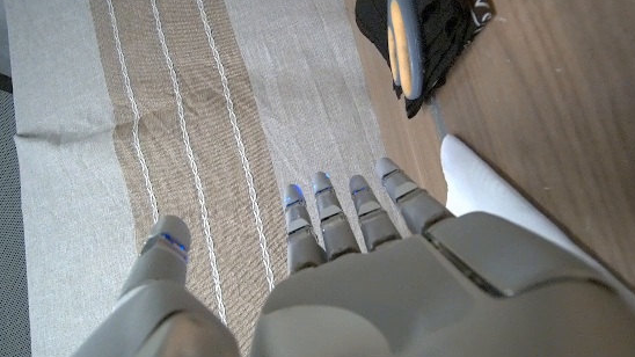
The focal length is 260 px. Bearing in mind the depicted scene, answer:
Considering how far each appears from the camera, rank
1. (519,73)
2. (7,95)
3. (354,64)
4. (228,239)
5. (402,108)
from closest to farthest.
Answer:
1. (519,73)
2. (402,108)
3. (228,239)
4. (354,64)
5. (7,95)

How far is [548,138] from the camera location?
129mm

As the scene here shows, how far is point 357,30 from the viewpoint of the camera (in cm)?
49.6

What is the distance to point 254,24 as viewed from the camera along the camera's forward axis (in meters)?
0.57

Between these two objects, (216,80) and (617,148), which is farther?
(216,80)

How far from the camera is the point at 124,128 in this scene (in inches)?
21.11

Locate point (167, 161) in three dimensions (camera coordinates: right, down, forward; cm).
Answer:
(-30.4, -3.0, 51.2)

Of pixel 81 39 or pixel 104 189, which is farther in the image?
pixel 81 39

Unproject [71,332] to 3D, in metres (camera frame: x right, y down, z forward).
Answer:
(-0.485, 0.278, 0.480)

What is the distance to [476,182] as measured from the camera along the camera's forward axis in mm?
188

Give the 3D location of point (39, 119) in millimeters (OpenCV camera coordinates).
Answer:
(-636, -122, 575)

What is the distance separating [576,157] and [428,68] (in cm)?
11.1

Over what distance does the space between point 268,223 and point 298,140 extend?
156 millimetres

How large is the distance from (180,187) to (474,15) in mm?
514

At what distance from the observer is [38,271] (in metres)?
0.51

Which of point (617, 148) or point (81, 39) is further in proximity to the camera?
point (81, 39)

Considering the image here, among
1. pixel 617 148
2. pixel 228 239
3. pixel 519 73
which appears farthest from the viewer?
pixel 228 239

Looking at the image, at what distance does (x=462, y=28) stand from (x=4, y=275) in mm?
1589

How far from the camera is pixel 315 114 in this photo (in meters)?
0.52

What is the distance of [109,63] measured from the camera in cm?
58.5

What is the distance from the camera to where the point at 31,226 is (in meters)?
0.53

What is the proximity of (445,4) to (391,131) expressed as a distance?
0.28 metres

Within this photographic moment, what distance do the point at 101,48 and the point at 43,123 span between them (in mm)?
204
